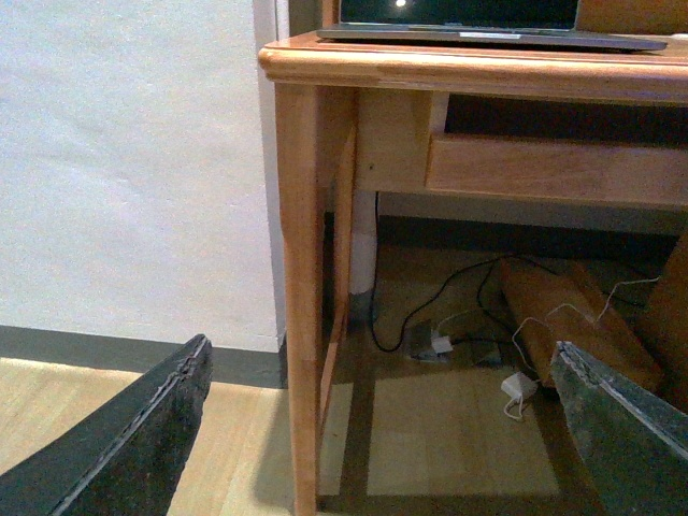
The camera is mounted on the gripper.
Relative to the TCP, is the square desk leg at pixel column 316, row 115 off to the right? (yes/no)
No.
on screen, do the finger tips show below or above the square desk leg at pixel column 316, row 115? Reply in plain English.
The finger tips appear below the square desk leg at pixel column 316, row 115 in the image.
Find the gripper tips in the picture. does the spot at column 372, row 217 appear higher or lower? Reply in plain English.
In the picture, the spot at column 372, row 217 appears higher than the gripper tips.
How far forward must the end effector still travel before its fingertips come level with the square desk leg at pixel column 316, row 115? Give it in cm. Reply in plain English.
Along where the gripper points, the separation between its tips and the square desk leg at pixel column 316, row 115 is 30.6 centimeters.
